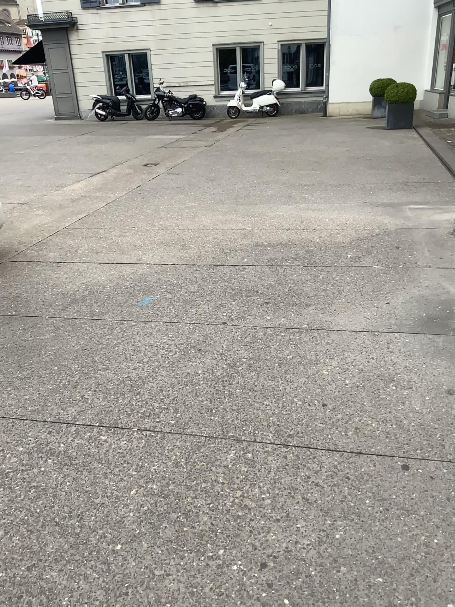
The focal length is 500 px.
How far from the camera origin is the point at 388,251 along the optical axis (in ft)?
14.5

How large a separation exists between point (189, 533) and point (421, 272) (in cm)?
287

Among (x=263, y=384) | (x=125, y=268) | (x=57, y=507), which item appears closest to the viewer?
(x=57, y=507)

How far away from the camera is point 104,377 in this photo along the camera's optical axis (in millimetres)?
2869

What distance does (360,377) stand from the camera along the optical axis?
269cm

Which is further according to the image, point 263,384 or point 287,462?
point 263,384

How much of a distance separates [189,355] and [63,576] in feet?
4.83

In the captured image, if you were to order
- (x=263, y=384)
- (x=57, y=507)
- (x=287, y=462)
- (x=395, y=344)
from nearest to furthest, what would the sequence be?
(x=57, y=507), (x=287, y=462), (x=263, y=384), (x=395, y=344)

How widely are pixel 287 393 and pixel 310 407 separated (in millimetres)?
167

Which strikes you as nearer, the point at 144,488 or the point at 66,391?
the point at 144,488

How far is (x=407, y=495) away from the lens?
1.94 meters

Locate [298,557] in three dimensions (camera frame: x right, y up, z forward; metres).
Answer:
(0.25, -0.90, 1.74)

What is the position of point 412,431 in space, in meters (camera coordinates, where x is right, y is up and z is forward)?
(0.83, -0.60, 2.26)

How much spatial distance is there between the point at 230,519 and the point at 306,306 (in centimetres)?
190

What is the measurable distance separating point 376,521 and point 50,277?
3.49 m

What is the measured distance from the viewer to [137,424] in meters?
2.45

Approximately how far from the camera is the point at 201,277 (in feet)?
13.8

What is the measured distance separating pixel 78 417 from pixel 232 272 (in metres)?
2.05

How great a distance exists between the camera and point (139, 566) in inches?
68.5

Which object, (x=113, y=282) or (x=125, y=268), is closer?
(x=113, y=282)

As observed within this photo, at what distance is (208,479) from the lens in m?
2.09

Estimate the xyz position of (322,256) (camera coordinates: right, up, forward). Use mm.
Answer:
(843, 358, 4434)

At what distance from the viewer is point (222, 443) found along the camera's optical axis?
2289mm
